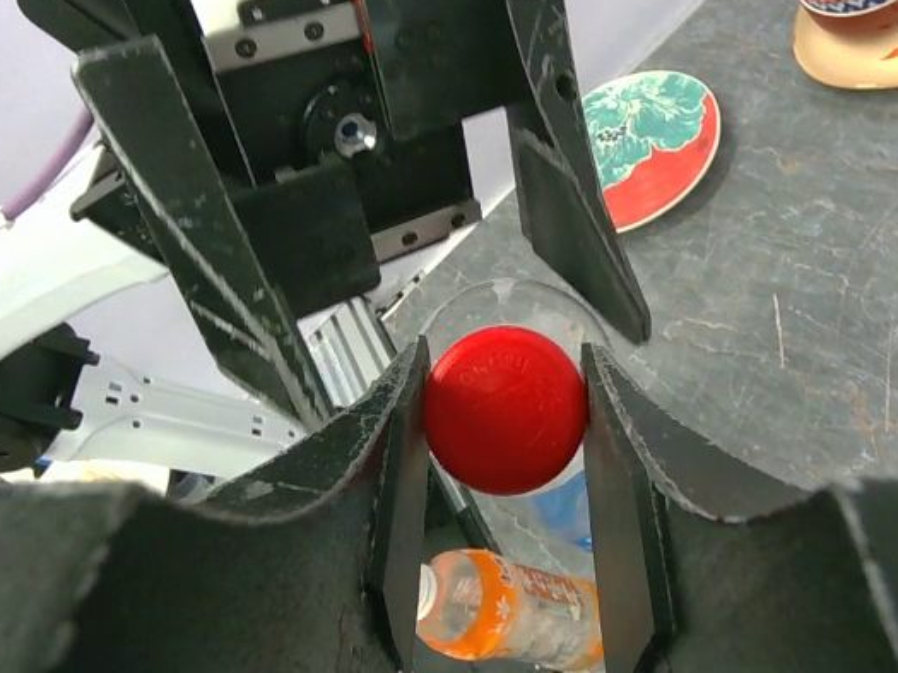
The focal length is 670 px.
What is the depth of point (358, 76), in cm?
21.4
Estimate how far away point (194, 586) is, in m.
0.042
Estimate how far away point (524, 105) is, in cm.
21.2
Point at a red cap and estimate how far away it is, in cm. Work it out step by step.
Position in the image: (505, 401)
Edges: (506, 326), (506, 494)
Apparent size = 494 − 326 = 168 px
Real size ≈ 3.1 cm
Distance = focal length × real size ÷ apparent size = 670 × 3.1 ÷ 168 = 12.4 cm
